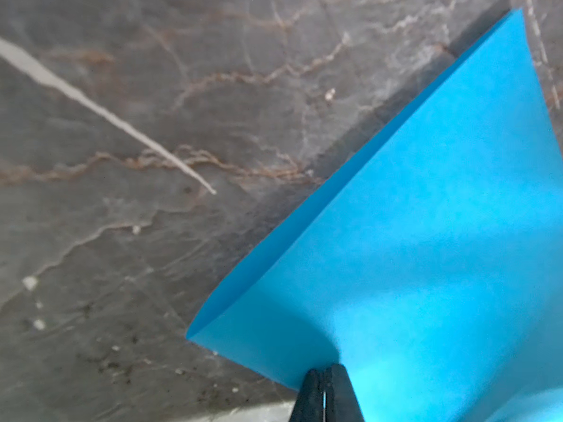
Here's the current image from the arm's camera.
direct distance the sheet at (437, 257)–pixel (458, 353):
4.1 centimetres
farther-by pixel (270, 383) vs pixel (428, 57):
2.8 centimetres
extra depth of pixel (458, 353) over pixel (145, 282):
2.7 centimetres
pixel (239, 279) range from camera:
7.7 centimetres
